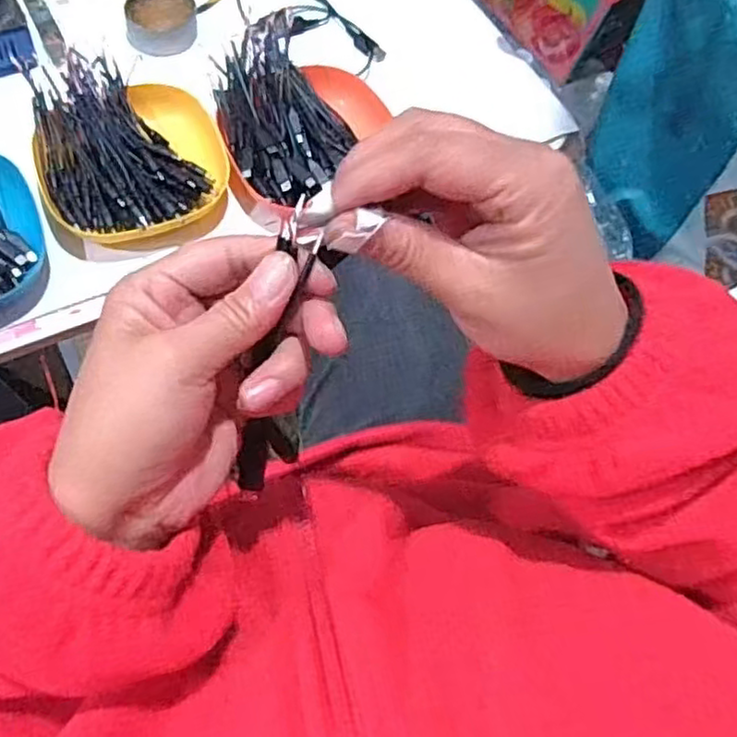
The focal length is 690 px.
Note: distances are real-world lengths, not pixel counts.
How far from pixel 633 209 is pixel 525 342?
0.762m

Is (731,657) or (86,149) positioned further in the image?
(86,149)

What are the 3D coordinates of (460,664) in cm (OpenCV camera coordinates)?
(3.1, 10.6, 27.4)

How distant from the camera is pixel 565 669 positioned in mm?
268

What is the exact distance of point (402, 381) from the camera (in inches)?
20.94

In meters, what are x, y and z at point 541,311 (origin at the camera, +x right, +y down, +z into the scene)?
(0.058, -0.022, 0.250)

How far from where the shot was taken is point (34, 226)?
18.34 inches

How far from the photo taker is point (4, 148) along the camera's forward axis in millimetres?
463

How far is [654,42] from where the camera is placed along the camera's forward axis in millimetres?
779

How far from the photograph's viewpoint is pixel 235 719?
255 mm

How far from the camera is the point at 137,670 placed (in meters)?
0.238

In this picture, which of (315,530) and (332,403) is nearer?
(315,530)

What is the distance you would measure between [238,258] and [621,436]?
157mm

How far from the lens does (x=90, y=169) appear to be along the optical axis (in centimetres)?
47.3

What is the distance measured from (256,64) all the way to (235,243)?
1.092 ft

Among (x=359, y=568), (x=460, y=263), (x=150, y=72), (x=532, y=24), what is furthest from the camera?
(x=532, y=24)

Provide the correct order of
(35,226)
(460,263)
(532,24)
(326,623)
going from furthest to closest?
1. (532,24)
2. (35,226)
3. (326,623)
4. (460,263)

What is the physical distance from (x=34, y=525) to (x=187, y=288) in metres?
0.097

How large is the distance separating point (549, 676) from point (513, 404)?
100 millimetres

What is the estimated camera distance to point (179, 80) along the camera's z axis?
0.516 metres

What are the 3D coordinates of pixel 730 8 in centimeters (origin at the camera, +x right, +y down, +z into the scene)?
(35.1, -35.7, 69.3)

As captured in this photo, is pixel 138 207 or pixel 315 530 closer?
pixel 315 530

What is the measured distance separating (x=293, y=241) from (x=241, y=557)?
0.558 feet
